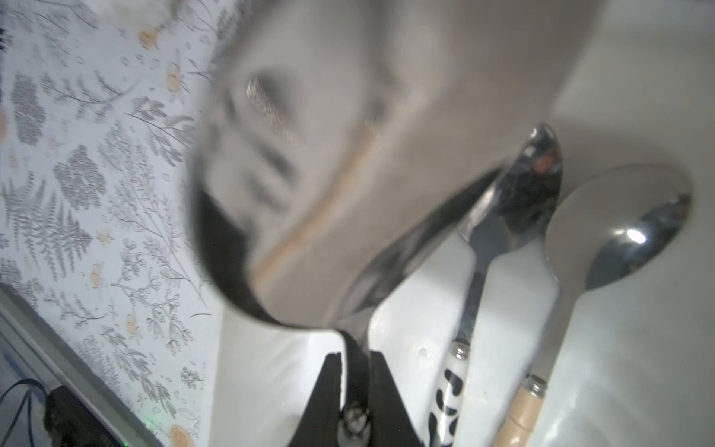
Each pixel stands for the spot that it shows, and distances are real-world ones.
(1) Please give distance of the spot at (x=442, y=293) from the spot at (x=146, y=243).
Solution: around 0.230 m
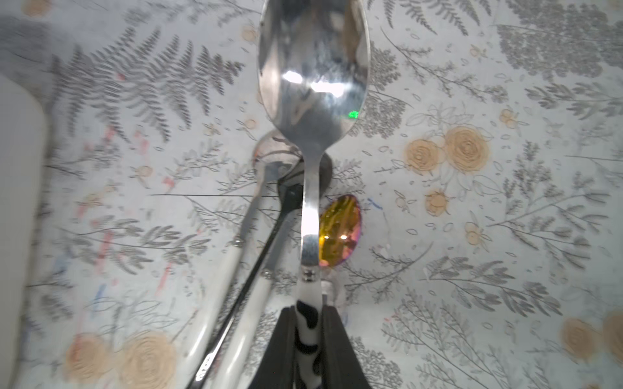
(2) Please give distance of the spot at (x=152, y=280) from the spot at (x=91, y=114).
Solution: around 0.133 m
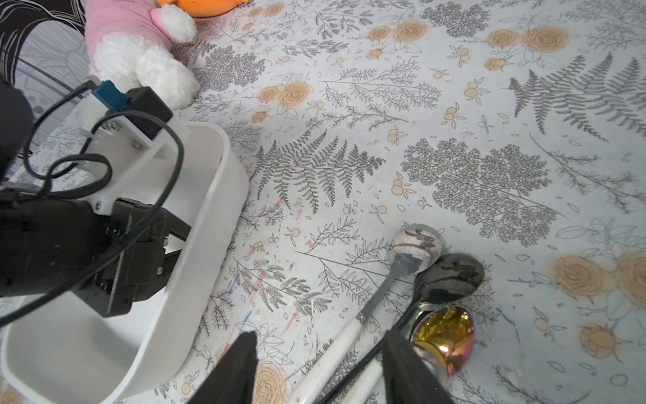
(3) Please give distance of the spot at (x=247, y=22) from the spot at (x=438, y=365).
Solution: around 0.539 m
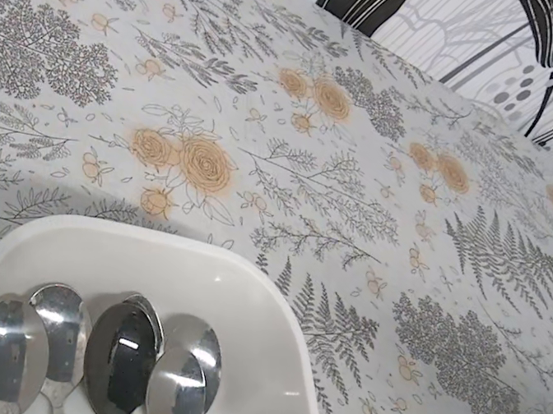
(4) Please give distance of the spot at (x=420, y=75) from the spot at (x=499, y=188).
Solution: around 0.131 m
